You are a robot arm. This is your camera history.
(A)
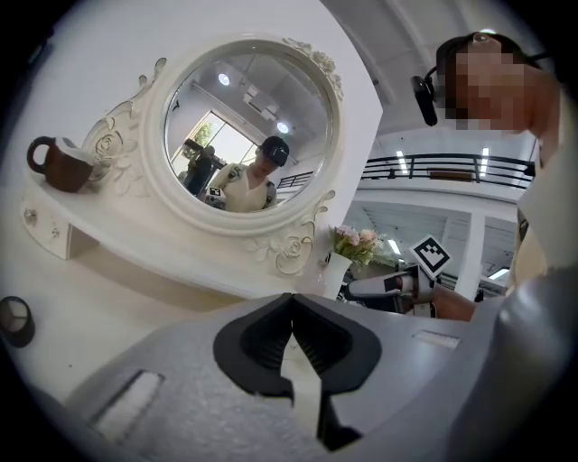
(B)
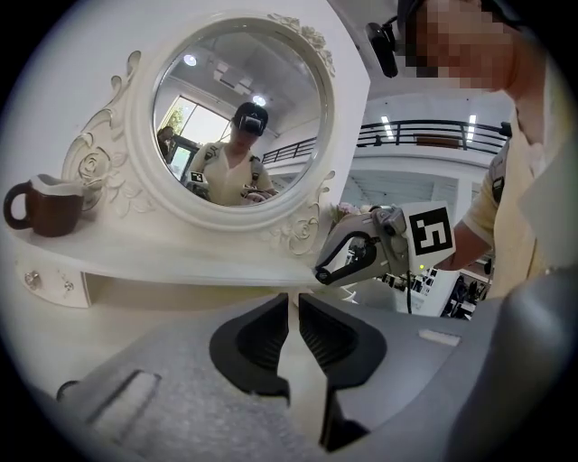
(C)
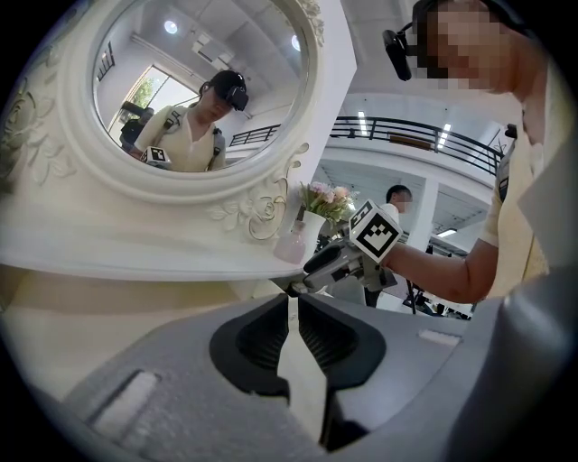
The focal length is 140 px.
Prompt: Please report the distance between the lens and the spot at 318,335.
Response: 0.08 meters.

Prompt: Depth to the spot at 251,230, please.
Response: 0.33 meters.

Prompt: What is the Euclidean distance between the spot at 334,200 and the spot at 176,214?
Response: 0.41 meters.

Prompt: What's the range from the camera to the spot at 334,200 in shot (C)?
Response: 0.42 meters.

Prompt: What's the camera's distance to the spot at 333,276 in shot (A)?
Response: 0.43 meters.

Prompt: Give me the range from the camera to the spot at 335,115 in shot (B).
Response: 0.37 meters.

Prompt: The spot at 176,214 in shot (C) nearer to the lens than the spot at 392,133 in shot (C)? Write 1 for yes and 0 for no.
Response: 1

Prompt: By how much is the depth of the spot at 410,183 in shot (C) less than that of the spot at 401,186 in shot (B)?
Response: 0.46 meters.

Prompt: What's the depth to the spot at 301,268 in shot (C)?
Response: 0.34 meters.

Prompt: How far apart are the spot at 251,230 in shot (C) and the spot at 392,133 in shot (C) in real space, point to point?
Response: 3.30 meters.

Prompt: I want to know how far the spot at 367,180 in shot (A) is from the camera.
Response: 2.63 meters.

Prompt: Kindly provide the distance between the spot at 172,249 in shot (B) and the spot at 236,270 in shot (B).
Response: 0.13 meters.

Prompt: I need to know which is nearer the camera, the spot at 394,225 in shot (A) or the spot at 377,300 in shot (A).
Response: The spot at 377,300 in shot (A).

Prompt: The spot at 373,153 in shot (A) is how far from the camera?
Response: 3.47 meters.

